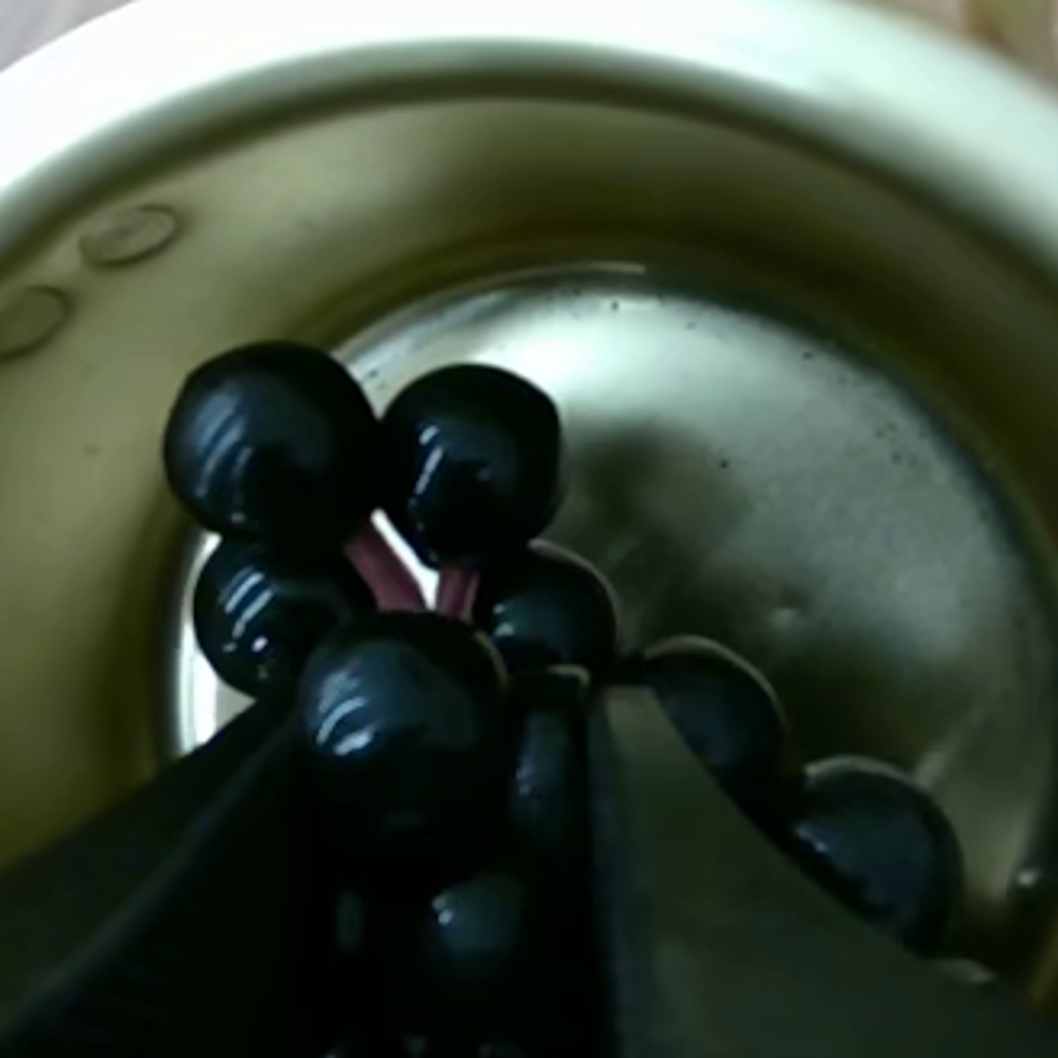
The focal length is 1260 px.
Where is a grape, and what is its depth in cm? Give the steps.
Pixel: (272, 440)
Edges: (162, 441), (379, 441)
Apparent span = 379 - 162 = 217 px
Actual span ≈ 2.0 cm
Depth = focal length * actual span / apparent span = 1260 * 2.0 / 217 = 11.6 cm
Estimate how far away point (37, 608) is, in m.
0.153
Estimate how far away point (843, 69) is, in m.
0.088
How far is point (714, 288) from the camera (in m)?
0.159
